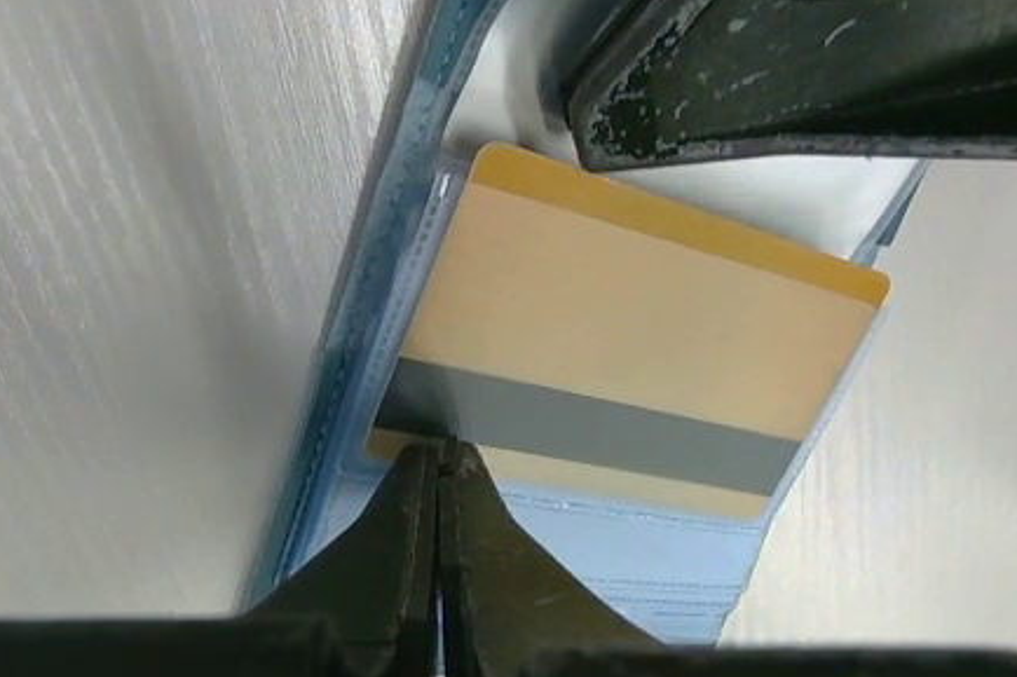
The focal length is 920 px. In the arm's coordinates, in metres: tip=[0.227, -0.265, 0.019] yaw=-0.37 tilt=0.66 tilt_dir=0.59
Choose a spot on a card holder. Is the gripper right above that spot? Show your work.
Card holder: pixel (669, 568)
Where the gripper would land: (418, 443)
Offset right in the image ≈ 0.051 m
Offset up in the image ≈ -0.035 m
Image right, in the arm's axes = (cos(yaw), sin(yaw)) = (cos(-0.37), sin(-0.37)) = (0.932, -0.362)
Image up, in the arm's axes = (-sin(yaw), cos(yaw)) = (0.362, 0.932)
Move = offset right × image right + offset up × image up = 0.051 × (0.932, -0.362) + (-0.035) × (0.362, 0.932) = (0.035, -0.051) m
Target = tip + move = (0.227, -0.265) + (0.035, -0.051) = (0.262, -0.316) m
Length of the move = √(0.035² + (-0.051)²) = 0.062 m
Lined up (within 0.02 m)? 0.062 ≥ 0.02, so no
